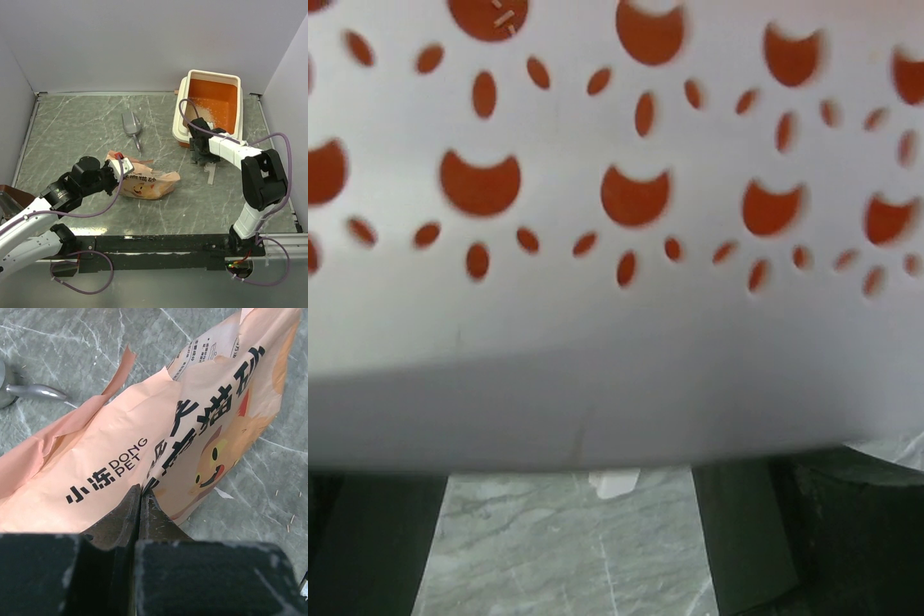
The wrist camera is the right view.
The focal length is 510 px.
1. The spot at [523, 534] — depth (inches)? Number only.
8.8
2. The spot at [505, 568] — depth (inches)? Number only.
9.0
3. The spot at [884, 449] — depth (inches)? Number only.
10.1
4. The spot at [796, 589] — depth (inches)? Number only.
2.8
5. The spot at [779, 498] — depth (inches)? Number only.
2.8
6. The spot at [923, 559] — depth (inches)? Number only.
1.8
